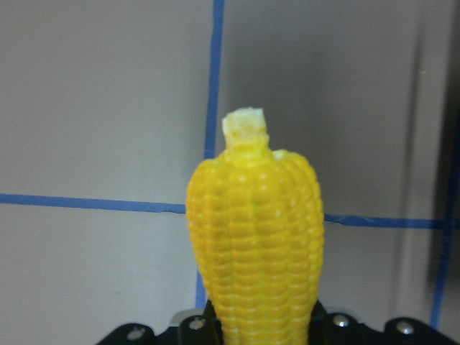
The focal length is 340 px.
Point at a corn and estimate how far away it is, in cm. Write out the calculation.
Pixel: (254, 204)
Endpoints: (188, 226), (323, 226)
Size in the image = 323 - 188 = 135 px
True size ≈ 5.1 cm
Depth = focal length · true size / size in the image = 340 · 5.1 / 135 = 12.8 cm
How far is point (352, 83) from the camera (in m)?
0.32
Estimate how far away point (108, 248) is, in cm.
34.9
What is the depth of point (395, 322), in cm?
11.2
